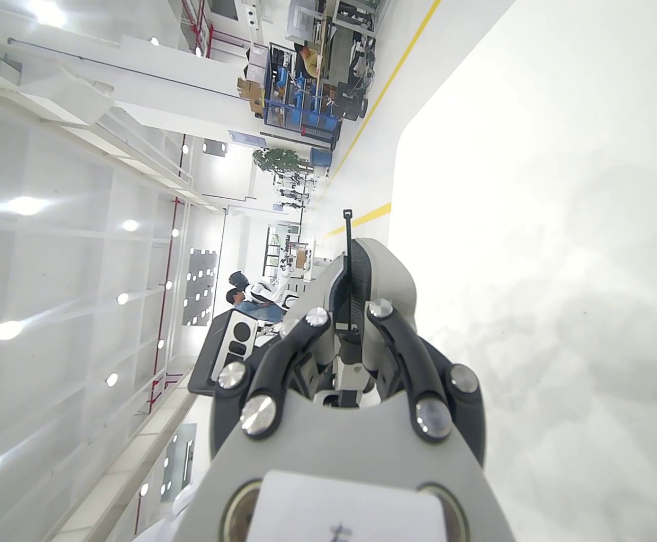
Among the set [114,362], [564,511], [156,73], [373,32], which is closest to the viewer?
[564,511]

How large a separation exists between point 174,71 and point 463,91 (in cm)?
576.8

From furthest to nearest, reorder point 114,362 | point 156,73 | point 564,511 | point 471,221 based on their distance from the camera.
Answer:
point 114,362 > point 156,73 > point 471,221 > point 564,511

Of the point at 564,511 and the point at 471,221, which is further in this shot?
the point at 471,221

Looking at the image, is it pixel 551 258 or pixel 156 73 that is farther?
pixel 156 73

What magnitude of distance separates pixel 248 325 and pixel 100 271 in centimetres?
602.5

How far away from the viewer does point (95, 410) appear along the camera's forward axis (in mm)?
4219

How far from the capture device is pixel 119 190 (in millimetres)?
4630

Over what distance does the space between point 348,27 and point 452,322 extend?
13.633ft

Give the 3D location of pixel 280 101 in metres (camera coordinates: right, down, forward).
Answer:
(-1.265, -2.836, 4.251)

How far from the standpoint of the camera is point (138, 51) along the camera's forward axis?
387.3 cm

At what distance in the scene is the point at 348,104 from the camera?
3.407 meters

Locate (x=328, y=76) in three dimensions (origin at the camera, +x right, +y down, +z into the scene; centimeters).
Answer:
(-28.9, -261.4, 336.5)

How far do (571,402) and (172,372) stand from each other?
826.9 cm

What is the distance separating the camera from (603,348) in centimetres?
16.4

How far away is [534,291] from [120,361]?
6950 mm

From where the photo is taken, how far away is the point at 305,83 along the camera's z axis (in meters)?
3.972

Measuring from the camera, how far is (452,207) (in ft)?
1.112

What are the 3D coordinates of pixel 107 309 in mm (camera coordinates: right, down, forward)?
(-4618, 1064, 4382)

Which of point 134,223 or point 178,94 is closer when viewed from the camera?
point 178,94

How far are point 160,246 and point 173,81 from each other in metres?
3.731

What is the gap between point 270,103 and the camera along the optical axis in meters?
4.129

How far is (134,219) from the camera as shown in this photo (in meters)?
4.976
